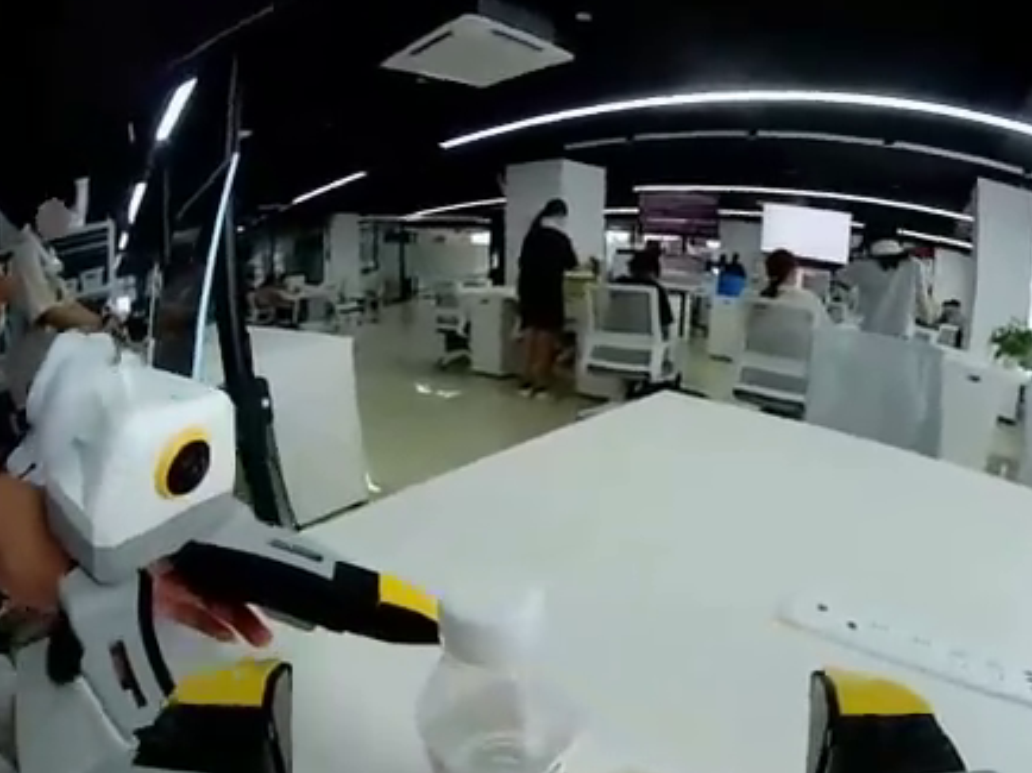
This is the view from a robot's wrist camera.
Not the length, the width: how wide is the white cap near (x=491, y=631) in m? 0.029
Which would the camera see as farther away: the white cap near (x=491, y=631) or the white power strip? white power strip
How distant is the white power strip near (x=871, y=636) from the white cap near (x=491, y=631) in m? 0.373
